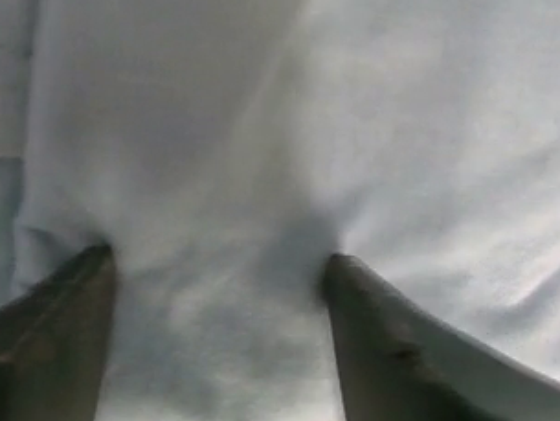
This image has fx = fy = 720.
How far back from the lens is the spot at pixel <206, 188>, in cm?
~13.3 centimeters
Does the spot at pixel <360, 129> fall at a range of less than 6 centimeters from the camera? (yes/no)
no
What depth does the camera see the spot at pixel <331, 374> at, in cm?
~15.7 centimeters
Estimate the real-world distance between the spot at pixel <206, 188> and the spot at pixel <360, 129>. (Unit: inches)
~1.3 inches
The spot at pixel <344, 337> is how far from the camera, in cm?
~13.3 centimeters
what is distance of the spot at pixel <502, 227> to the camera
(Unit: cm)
~16.1 centimeters
